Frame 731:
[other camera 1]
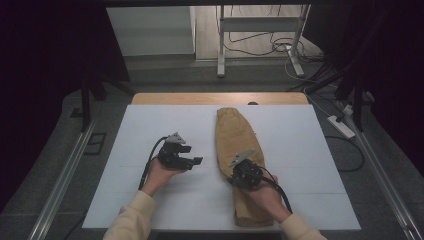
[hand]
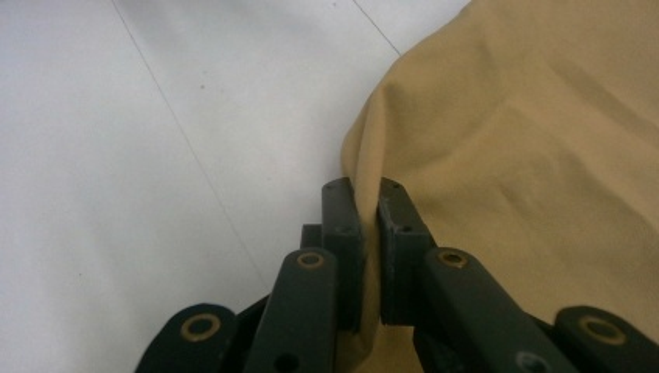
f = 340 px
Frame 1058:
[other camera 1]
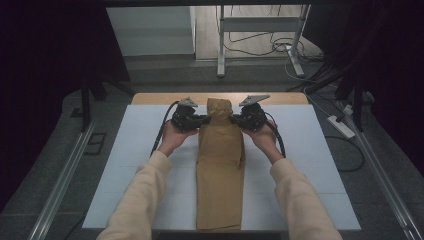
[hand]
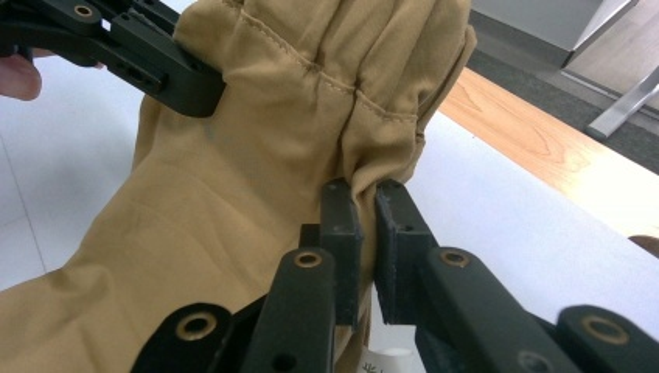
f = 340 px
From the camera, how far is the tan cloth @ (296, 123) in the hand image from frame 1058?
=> 3.8 in from the camera.
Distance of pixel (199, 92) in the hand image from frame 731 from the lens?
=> Roughly 5.6 in.
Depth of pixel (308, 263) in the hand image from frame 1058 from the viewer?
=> It's 2.7 in away.
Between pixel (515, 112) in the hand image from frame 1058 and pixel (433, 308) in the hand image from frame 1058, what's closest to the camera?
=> That would be pixel (433, 308) in the hand image from frame 1058.
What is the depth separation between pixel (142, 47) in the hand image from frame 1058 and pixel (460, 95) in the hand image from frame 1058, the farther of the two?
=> About 8.9 in.
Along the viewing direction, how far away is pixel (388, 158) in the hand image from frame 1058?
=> It's about 3.7 in away.
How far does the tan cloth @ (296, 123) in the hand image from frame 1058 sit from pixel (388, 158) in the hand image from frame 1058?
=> It's about 1.1 in.
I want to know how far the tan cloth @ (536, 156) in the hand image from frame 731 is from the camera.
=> Approximately 3.9 in.
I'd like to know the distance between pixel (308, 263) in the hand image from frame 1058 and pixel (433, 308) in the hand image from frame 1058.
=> About 1.1 in, straight-line.
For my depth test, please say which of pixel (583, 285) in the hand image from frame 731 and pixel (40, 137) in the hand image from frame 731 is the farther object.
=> Pixel (40, 137) in the hand image from frame 731, I'd say.
